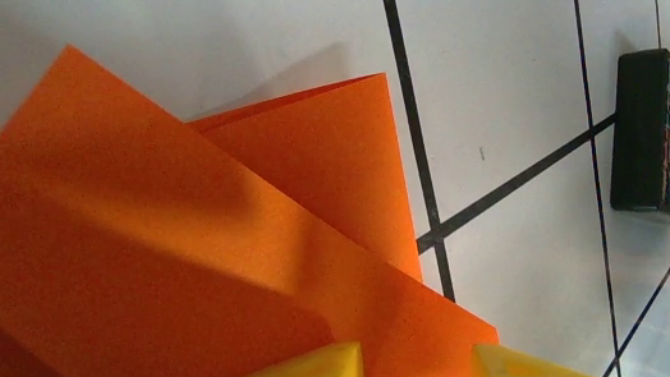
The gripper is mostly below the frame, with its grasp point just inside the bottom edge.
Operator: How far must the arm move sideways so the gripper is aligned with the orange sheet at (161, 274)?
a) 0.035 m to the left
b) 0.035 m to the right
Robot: a)
